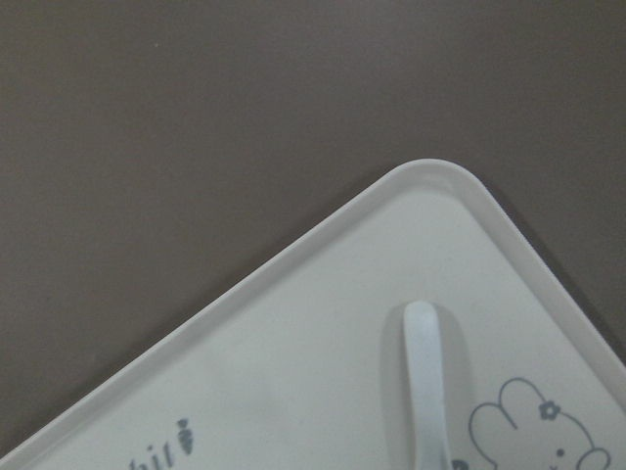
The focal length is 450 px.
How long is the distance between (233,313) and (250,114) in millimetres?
109

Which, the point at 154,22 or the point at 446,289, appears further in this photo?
the point at 154,22

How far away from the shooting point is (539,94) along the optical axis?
253mm

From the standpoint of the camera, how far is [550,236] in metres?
0.243

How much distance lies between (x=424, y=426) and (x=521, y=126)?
6.61 inches

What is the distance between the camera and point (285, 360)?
0.767 feet

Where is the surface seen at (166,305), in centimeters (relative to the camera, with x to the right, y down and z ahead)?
(-7.7, 3.5, 23.8)

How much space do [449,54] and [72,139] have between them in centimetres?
21.4

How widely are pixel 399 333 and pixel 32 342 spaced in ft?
0.626

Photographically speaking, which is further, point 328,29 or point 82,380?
point 328,29

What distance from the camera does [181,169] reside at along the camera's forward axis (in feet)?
0.813

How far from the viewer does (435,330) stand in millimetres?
231

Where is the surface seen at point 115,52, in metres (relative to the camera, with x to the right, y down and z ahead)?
(-0.112, -0.105, 0.256)

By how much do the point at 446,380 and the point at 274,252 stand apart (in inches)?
4.36

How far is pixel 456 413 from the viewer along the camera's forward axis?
9.07 inches

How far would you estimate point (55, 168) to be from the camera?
248 mm

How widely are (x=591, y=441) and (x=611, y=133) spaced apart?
0.163 m

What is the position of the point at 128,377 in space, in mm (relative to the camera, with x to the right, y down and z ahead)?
(-93, 70, 229)

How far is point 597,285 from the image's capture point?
9.43 inches

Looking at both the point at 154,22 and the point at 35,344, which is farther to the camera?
the point at 154,22

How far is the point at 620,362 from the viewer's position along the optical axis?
0.739ft
